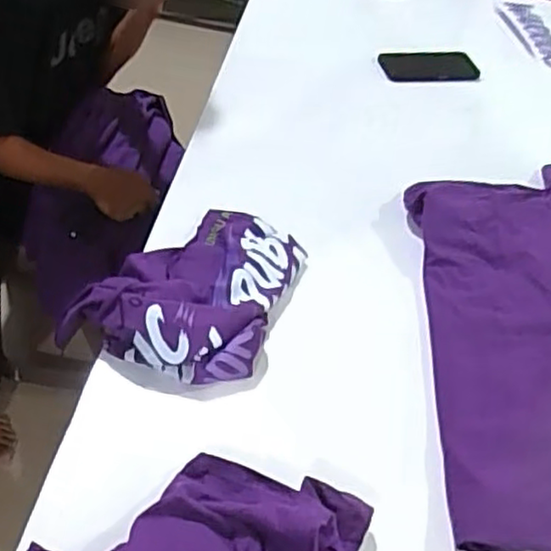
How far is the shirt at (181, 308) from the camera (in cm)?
79.8
